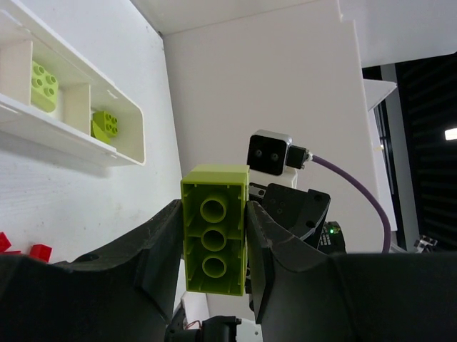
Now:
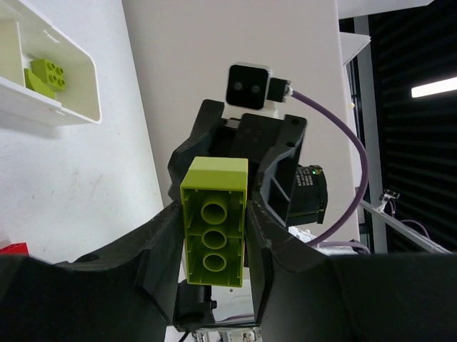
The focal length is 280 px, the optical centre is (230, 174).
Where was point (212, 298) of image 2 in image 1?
[236, 339]
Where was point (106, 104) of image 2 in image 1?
[148, 147]
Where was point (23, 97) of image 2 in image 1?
[87, 144]
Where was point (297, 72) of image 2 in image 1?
[323, 118]
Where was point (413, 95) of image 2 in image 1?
[447, 138]
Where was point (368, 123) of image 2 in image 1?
[399, 165]
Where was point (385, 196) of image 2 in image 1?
[420, 242]
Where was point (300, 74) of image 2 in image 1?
[326, 120]
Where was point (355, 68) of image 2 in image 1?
[384, 111]
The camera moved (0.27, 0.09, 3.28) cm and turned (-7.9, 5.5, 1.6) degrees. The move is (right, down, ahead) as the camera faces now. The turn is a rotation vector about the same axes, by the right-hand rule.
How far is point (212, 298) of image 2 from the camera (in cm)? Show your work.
In image 1: (236, 339)
Lens distortion: small
Without the rotation = (236, 339) rotated by (7.9, -5.5, -1.6) degrees = (213, 291)
Disparity in y = 291 - 298 = -7 px, too small to triangulate
Estimated depth ≈ 53.4 cm
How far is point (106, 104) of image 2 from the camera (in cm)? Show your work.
In image 1: (148, 147)
Lens distortion: small
Without the rotation = (148, 147) rotated by (7.9, -5.5, -1.6) degrees = (114, 108)
Disparity in x = 114 - 106 = 8 px, too small to triangulate
Estimated depth ≈ 53.1 cm
